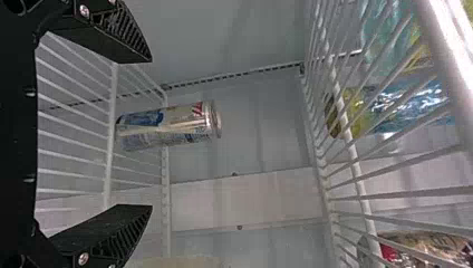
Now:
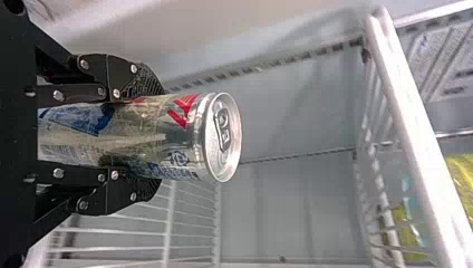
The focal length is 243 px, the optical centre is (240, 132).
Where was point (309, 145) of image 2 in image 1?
[260, 58]
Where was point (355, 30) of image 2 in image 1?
out of view
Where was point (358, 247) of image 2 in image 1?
[304, 155]
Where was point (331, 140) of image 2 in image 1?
[282, 50]
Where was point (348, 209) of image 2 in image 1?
[295, 123]
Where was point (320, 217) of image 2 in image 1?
[270, 133]
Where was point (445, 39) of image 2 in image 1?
out of view
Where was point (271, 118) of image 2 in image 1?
[224, 10]
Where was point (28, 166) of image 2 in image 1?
on the gripper
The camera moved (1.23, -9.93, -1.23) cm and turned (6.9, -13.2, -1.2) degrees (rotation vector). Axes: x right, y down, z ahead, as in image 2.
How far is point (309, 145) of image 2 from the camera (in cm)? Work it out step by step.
Same point in image 1: (260, 58)
Lens distortion: small
With the camera's turn undone = (260, 58) rotated by (-6.9, 13.2, 1.2) degrees = (318, 87)
Disparity in y = 87 - 145 = -58 px
Pixels from centre = 87 - 132 = -45 px
Depth = (focal length × move down - pixels from centre × move ahead) / disparity = (243 × (-9.93) - (-45) × (-1.23)) / (-58) = (-2412.99 - 55.35) / (-58) = -2468.34 / (-58) = 42.6 cm
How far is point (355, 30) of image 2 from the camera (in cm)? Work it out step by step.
Same point in image 1: out of view, so can't triangulate
Estimated depth ≈ 20.0 cm
